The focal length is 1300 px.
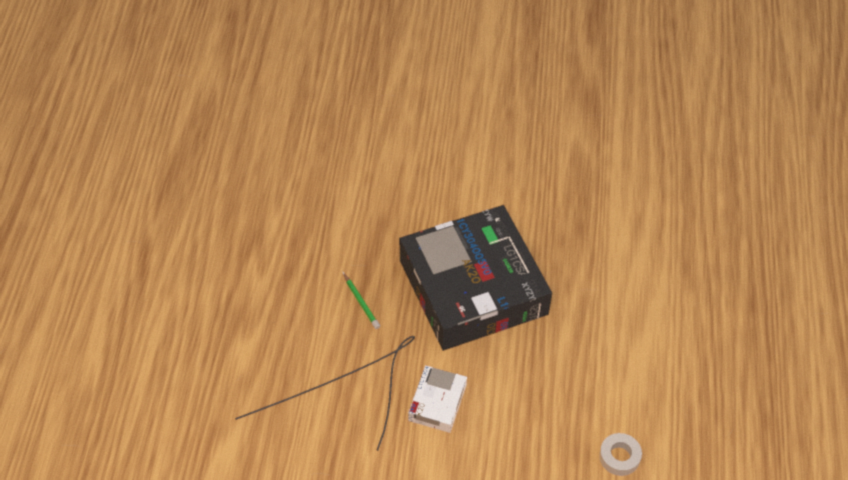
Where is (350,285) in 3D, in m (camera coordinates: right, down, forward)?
(-0.120, 0.074, 2.114)

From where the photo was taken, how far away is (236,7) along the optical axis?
98.40 inches

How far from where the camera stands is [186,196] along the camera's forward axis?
7.313ft

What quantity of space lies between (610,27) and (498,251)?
0.625 m

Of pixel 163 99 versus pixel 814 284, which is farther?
pixel 163 99

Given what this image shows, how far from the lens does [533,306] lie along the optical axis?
2.054 m

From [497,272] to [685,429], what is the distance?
0.378 meters

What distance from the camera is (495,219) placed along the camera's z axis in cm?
212.6

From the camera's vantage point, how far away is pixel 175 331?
6.790ft

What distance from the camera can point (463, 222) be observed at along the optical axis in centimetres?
212.1

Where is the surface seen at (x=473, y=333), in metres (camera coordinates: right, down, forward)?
(0.078, 0.148, 2.047)

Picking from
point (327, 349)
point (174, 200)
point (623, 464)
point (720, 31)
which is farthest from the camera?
point (720, 31)

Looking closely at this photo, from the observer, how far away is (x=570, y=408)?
199.7 cm

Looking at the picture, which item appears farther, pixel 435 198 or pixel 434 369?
pixel 435 198

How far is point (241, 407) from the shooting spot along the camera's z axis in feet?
6.533

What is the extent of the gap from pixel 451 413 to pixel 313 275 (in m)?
0.350

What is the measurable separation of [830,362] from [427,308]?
643 millimetres

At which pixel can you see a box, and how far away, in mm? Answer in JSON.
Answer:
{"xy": [437, 399], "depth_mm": 1973}
